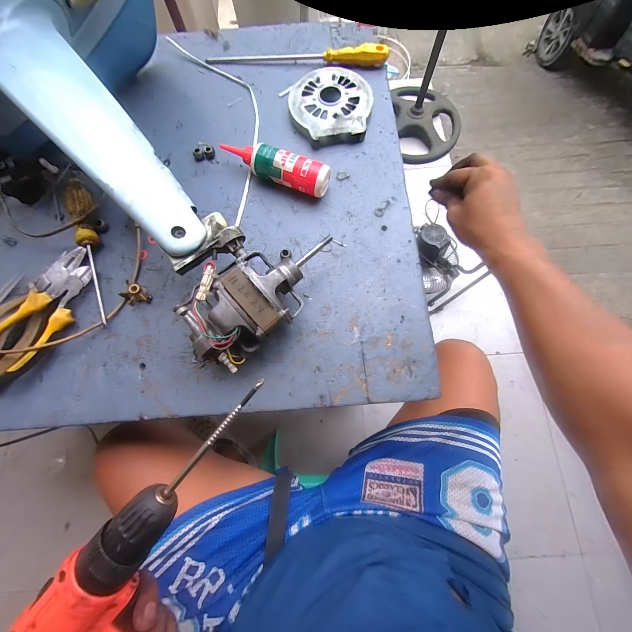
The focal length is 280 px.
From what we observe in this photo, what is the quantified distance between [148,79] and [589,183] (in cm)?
211.8

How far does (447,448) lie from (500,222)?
330 mm

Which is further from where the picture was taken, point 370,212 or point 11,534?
point 11,534

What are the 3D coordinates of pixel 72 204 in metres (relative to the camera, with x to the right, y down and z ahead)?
(-0.328, -0.150, 0.375)

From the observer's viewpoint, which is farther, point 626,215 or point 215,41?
point 626,215

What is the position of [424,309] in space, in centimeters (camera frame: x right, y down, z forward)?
(14.0, -0.8, 35.9)

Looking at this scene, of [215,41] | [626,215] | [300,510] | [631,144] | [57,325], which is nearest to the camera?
[57,325]

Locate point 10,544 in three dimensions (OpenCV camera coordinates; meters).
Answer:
(-1.020, 0.763, 0.931)

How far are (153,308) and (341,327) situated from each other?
0.815 ft

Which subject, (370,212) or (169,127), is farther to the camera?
(169,127)

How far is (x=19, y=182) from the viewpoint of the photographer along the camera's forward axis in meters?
0.393

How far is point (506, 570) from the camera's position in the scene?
38.1 cm

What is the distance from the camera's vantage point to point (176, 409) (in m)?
0.337

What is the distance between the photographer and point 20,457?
0.995 metres

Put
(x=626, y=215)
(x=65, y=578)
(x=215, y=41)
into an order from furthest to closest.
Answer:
(x=626, y=215) > (x=215, y=41) > (x=65, y=578)

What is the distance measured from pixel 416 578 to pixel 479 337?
0.879m

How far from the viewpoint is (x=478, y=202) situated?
12.68 inches

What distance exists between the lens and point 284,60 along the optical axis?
47.3 cm

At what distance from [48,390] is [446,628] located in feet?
1.635

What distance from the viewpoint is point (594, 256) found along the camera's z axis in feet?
4.049

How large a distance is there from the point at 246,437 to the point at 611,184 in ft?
7.225

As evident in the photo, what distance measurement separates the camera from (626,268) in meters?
1.201

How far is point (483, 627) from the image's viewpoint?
10.76 inches
